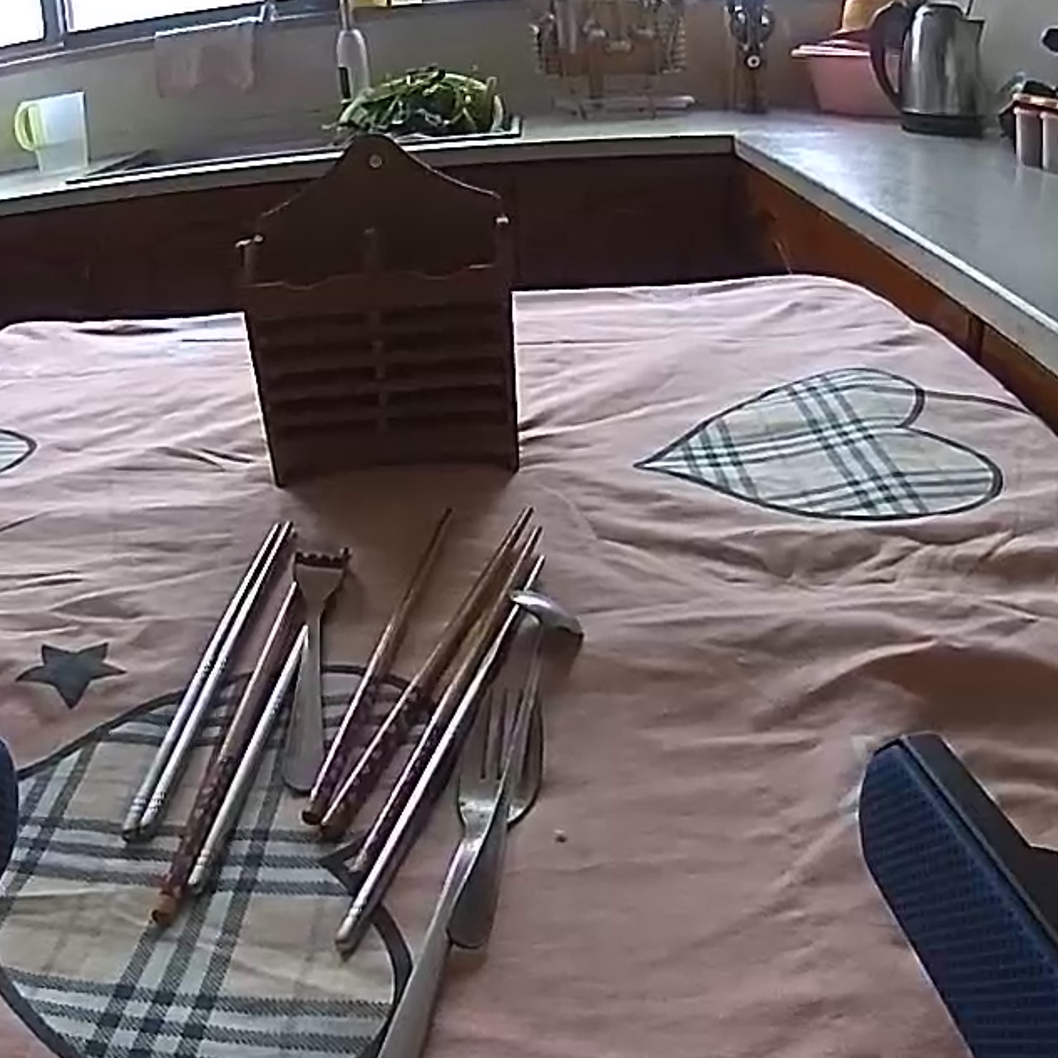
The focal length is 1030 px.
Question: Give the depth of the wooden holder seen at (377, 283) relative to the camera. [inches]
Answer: approx. 21.4 in

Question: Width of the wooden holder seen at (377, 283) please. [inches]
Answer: approx. 5.7 in

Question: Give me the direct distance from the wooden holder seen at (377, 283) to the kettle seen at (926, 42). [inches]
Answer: approx. 54.6 in

